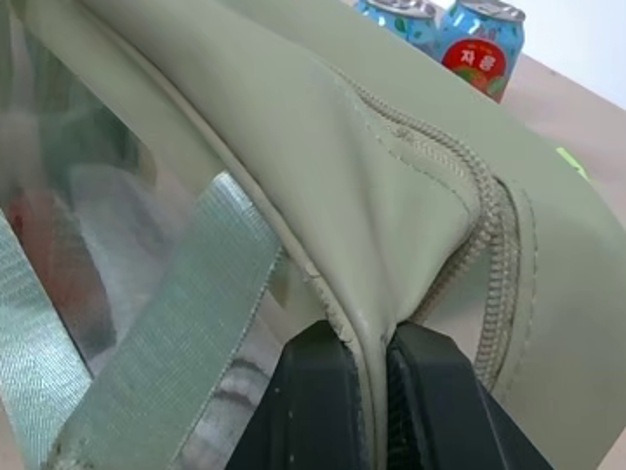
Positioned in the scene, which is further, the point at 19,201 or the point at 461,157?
the point at 19,201

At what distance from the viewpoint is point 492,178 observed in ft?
0.358

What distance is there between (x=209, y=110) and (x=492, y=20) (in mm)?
421

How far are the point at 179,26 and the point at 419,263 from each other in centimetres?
6.3

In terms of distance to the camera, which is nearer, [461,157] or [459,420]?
[459,420]

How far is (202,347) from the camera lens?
11.5 cm

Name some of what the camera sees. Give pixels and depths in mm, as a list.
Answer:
- fabric (369, 350): 85 mm

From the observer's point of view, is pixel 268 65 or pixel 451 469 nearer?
pixel 451 469

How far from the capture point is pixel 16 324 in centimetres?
18.2

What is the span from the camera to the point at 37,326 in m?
0.182

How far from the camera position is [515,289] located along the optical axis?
10.4 centimetres

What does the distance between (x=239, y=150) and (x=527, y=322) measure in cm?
5.3

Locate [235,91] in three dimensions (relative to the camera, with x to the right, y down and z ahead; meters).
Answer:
(-0.013, -0.023, 0.113)

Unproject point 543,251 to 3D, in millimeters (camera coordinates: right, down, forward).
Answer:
(36, 3, 109)

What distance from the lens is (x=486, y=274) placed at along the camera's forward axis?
10.3 cm

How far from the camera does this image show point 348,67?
140 mm

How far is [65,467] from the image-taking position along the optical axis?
12.8cm
